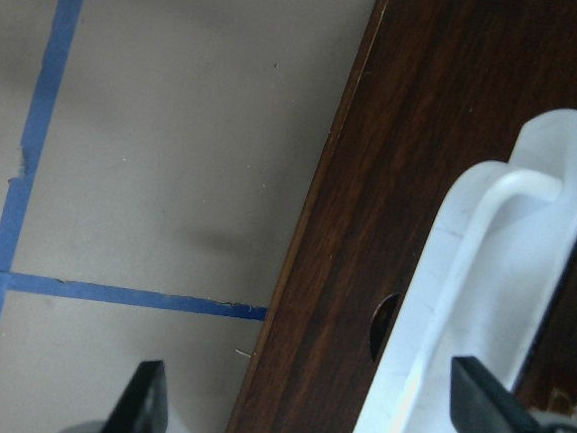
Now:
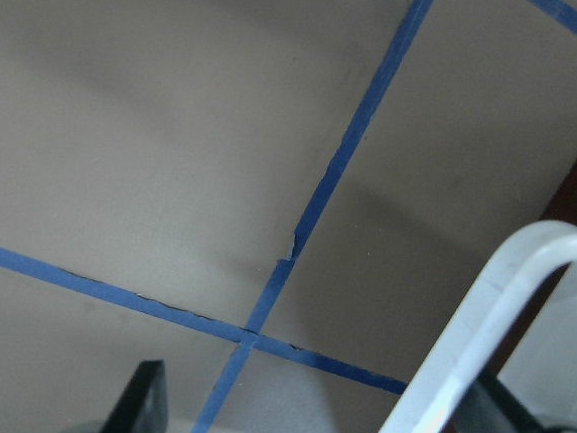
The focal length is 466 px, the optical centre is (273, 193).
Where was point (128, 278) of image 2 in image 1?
out of view
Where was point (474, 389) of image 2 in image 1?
on the gripper
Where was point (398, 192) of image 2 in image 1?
[141, 85]
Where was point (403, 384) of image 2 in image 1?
[204, 301]
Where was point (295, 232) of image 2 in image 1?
[21, 144]
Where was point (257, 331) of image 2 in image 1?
[7, 270]
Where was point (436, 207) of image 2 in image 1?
[192, 99]
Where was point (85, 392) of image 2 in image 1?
out of view
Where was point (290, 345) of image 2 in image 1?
[54, 280]
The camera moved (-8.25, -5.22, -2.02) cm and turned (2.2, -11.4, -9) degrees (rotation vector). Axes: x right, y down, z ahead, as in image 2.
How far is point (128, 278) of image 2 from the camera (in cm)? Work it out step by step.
Same point in image 1: out of view, so can't triangulate
Depth by eye ≈ 25.6 cm
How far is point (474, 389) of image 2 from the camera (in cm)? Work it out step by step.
Same point in image 1: it moves with the camera, so can't triangulate
Depth by eye ≈ 12.9 cm
